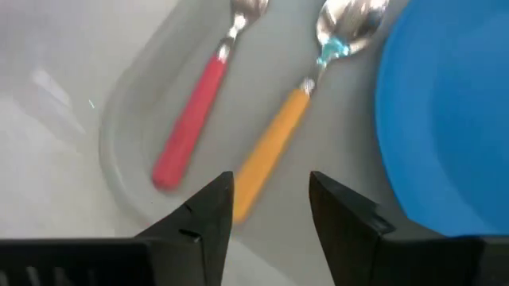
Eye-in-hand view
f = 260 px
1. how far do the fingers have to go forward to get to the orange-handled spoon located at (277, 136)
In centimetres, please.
Approx. 5.7cm.
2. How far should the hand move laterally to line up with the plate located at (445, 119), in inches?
Right by 4.2in.
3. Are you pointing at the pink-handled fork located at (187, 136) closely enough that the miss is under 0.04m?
No.
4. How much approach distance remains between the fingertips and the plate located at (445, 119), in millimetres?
Approx. 55mm.
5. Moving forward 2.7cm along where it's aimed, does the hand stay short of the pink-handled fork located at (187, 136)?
Yes.
